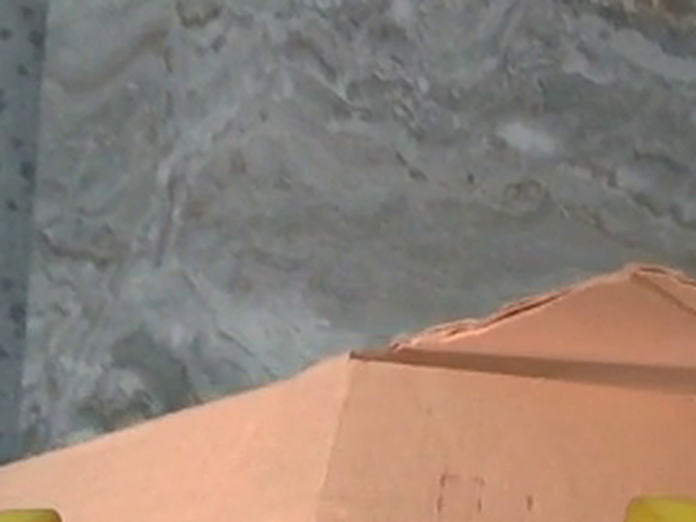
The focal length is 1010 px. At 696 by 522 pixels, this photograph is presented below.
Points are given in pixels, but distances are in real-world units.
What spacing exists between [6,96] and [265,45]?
0.31 meters

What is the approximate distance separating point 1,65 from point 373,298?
45.6cm

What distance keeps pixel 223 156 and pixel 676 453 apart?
49.6 centimetres

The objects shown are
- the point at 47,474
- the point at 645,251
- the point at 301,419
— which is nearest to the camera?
the point at 301,419

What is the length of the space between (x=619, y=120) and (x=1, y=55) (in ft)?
1.85

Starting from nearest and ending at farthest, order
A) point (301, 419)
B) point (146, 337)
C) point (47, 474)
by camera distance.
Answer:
point (301, 419) < point (47, 474) < point (146, 337)

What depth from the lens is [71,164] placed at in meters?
0.72

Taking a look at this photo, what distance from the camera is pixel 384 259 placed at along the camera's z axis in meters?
0.50

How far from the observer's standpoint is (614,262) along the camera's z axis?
0.42 metres

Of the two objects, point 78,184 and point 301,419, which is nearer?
point 301,419

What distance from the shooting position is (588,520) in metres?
0.12

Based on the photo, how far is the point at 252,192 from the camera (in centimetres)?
58.1

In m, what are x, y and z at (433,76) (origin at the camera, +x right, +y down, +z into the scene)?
(0.042, -0.092, 0.497)

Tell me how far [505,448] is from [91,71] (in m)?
0.65

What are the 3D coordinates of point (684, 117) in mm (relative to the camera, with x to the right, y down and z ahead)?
(135, -58, 402)

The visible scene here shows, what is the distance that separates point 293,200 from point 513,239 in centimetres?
14.8

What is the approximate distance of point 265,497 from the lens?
0.14 meters

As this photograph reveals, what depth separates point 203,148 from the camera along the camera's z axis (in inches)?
24.36

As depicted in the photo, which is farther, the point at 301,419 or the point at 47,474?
the point at 47,474

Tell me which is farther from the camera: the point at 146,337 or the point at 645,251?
the point at 146,337

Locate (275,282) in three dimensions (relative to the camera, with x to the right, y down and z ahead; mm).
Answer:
(-40, 11, 557)

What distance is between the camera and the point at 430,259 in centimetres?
48.5

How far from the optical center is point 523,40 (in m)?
0.46
